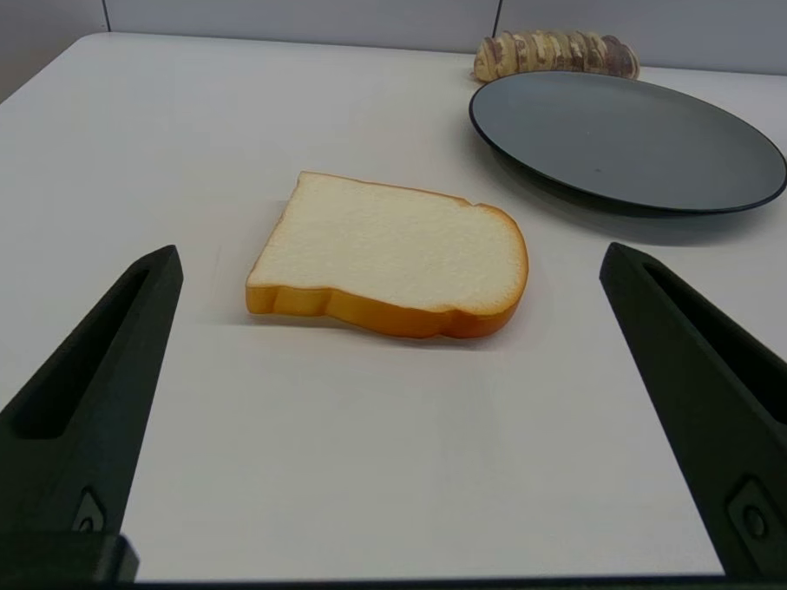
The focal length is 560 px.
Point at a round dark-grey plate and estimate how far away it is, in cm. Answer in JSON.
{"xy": [620, 137], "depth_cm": 44.0}
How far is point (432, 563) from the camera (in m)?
0.193
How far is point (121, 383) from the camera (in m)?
0.085
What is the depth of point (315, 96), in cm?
48.9
